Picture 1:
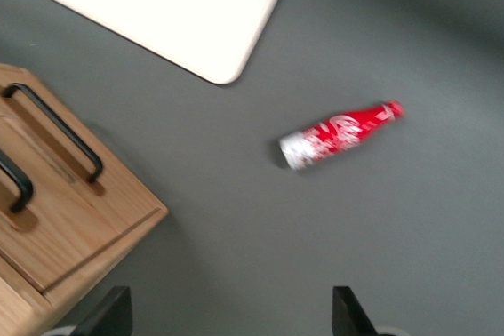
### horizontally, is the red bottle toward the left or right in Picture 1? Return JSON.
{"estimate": "right"}

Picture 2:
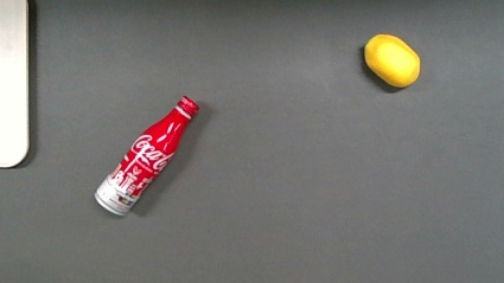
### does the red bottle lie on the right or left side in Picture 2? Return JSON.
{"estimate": "left"}

